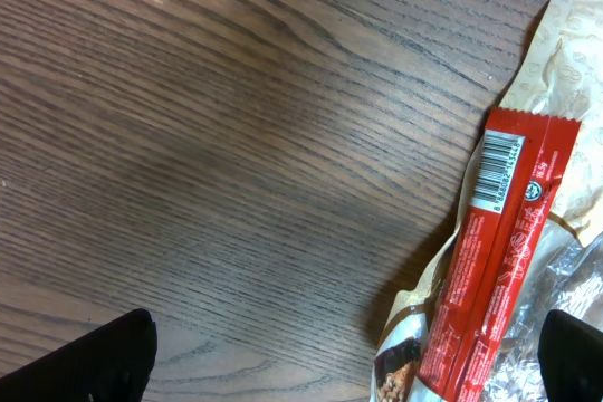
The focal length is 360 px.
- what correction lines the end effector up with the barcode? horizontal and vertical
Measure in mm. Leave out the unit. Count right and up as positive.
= (+66, +28)
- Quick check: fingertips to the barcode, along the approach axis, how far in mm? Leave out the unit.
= 73
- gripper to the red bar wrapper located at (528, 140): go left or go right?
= right
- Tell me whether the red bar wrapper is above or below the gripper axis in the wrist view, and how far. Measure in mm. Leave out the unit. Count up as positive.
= +31
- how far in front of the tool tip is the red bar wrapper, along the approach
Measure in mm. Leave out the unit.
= 69
